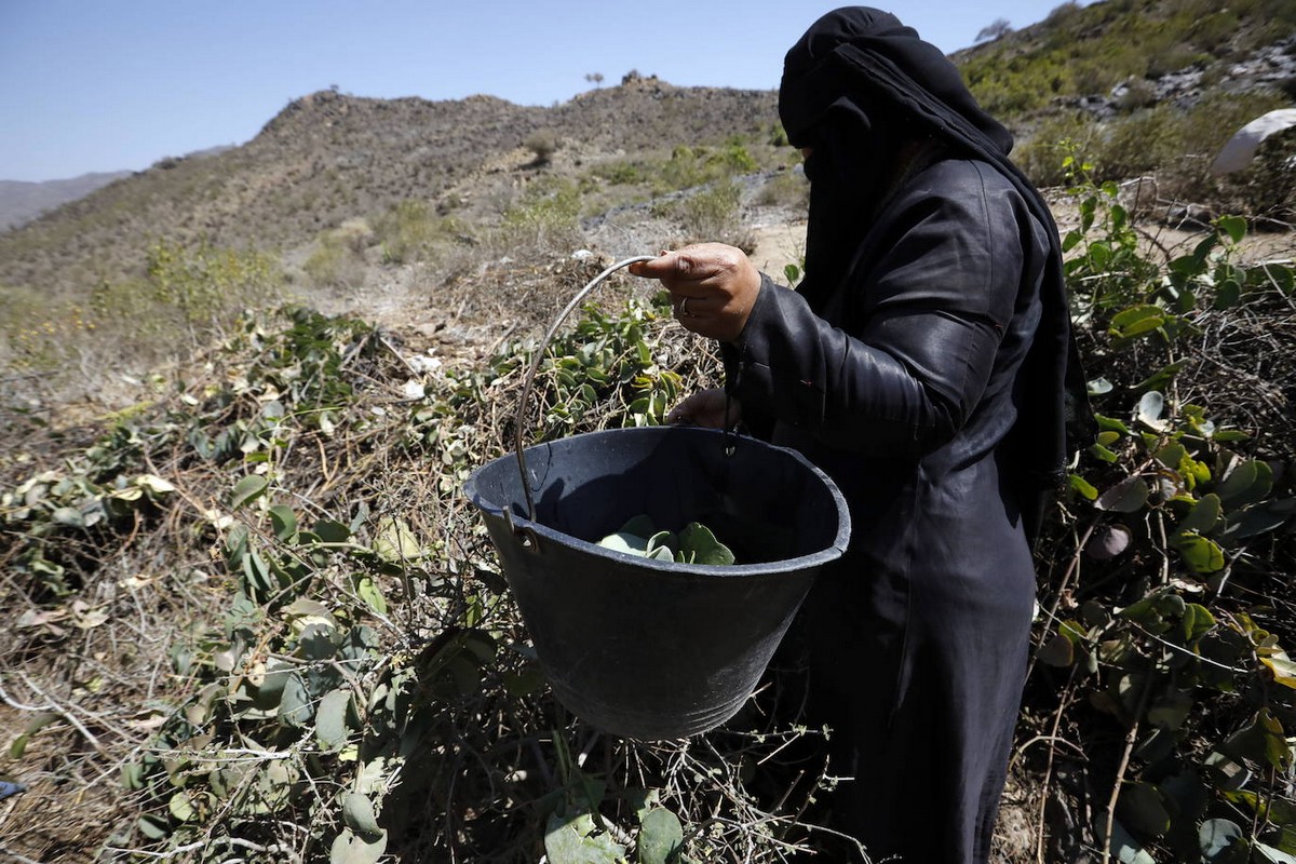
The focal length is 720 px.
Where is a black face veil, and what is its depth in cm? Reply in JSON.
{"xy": [856, 162], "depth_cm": 85.3}
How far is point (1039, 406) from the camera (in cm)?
88.6
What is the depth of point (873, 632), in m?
0.884
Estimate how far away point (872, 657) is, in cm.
89.7
